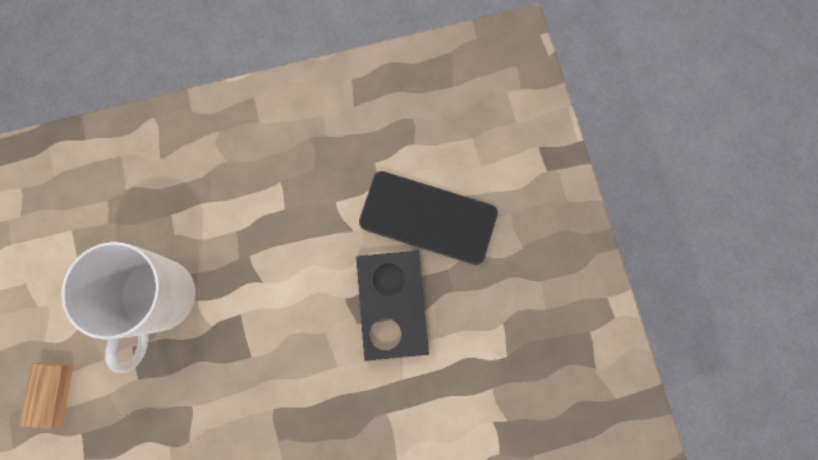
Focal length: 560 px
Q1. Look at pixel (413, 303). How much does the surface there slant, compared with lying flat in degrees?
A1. 0

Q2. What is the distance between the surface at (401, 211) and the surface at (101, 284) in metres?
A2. 0.34

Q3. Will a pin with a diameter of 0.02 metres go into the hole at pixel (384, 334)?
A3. Yes

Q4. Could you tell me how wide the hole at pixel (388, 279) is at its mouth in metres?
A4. 0.04

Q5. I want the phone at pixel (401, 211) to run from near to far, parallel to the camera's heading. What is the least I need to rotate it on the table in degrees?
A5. 72

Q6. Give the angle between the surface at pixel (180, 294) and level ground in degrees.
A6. 87

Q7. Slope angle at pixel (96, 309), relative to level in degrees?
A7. 87

